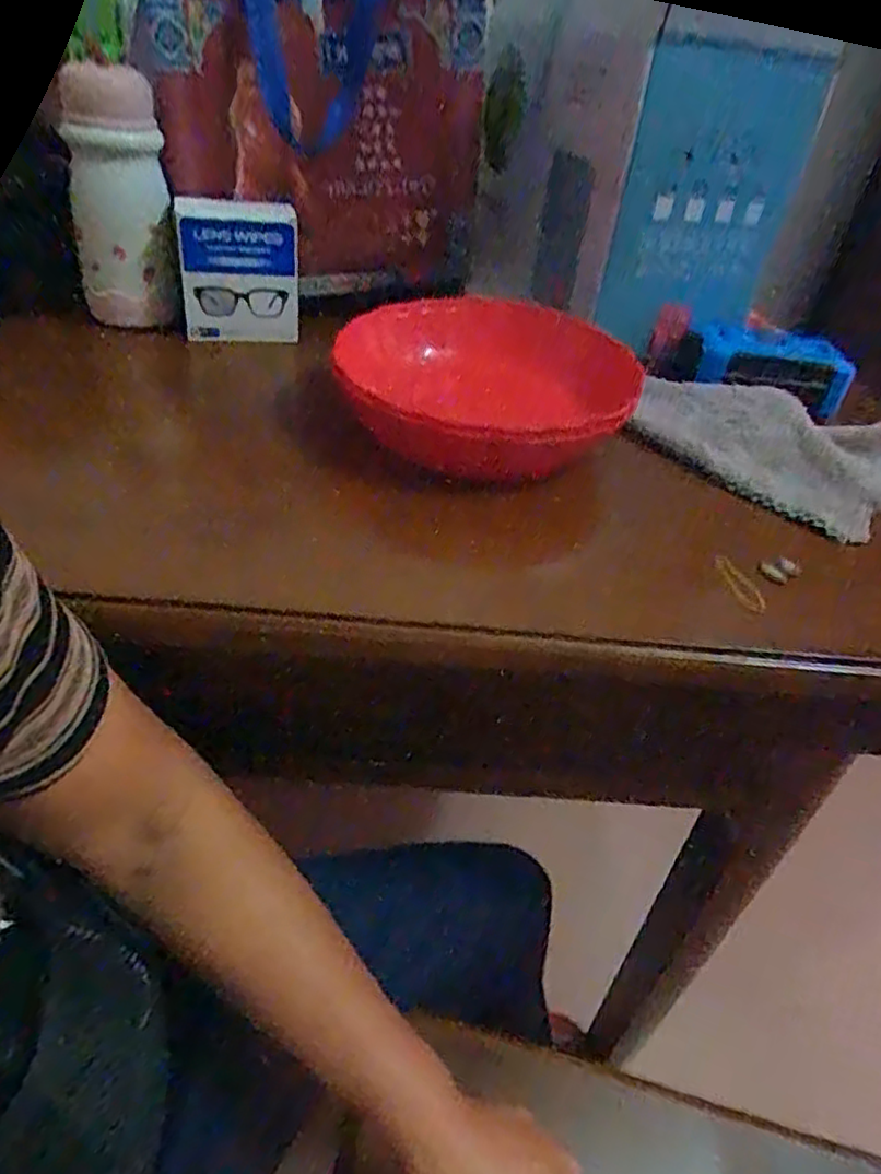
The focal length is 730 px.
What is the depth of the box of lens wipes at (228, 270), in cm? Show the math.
Opposite edges: (234, 200), (234, 342)
Actual span ≈ 11.8 cm
Span in pixels = 342 − 200 = 142 px
Depth = focal length × actual span ÷ span in pixels = 730 × 11.8 ÷ 142 = 60.7 cm
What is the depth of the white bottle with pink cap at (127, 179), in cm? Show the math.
Opposite edges: (100, 64), (137, 329)
Actual span ≈ 21.4 cm
Span in pixels = √((137 − 100)² + (329 − 64)²) = 268 px
Depth = focal length × actual span ÷ span in pixels = 730 × 21.4 ÷ 268 = 58.3 cm
